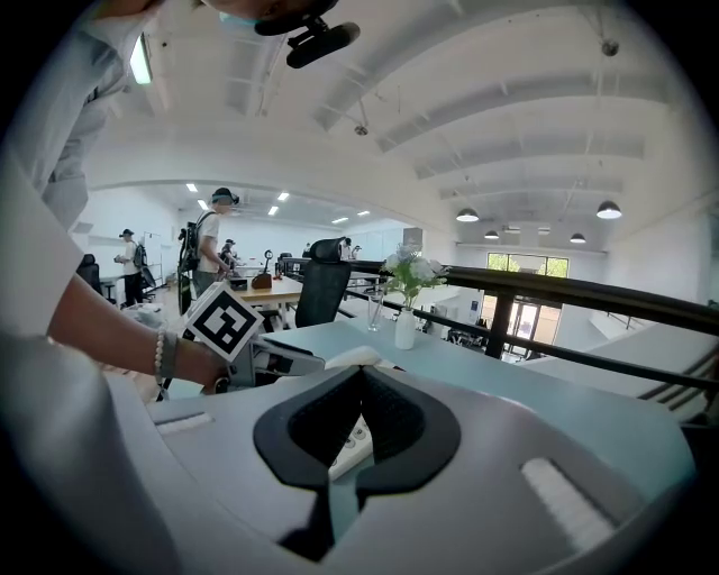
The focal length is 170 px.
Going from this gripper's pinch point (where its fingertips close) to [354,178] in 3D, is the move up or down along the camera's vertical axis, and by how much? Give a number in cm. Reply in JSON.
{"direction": "up", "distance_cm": 224.9}

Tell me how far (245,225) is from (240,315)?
558.6cm

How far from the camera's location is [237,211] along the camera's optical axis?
13.423 ft

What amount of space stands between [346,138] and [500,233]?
5379 millimetres

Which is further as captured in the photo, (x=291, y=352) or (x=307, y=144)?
(x=307, y=144)

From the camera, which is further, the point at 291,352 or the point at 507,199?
the point at 507,199

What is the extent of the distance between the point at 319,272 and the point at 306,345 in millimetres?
632

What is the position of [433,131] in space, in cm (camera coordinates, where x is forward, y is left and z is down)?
(246.2, -138.9, -292.6)

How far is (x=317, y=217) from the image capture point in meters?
5.183

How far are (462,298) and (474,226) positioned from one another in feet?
8.755

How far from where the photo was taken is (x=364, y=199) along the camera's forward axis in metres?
3.401

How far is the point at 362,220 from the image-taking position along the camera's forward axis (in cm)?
550.4

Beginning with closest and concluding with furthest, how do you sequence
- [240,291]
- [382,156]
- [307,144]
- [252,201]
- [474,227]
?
1. [240,291]
2. [307,144]
3. [382,156]
4. [252,201]
5. [474,227]

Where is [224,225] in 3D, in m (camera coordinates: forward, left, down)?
(4.047, 4.008, -1.730)

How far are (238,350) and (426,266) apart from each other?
44.7 centimetres

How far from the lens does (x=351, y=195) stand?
3.221m

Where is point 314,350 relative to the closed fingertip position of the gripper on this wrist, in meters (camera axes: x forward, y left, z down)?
(0.371, 0.133, 0.147)

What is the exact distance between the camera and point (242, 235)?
4315 mm

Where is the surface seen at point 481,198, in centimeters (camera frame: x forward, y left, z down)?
(415.3, -362.4, -258.3)

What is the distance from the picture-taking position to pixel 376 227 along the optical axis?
543.2 cm

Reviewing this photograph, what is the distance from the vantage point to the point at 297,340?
0.533 meters

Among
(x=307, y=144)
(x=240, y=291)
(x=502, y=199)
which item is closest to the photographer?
(x=240, y=291)

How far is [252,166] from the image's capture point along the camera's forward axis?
2141 mm

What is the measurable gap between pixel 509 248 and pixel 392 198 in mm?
4255

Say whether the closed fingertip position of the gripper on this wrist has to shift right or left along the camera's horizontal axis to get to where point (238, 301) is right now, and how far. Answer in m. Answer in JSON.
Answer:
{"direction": "left", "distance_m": 0.132}

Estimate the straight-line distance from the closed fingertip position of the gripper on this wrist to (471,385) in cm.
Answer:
39.2

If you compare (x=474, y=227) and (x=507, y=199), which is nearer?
(x=507, y=199)
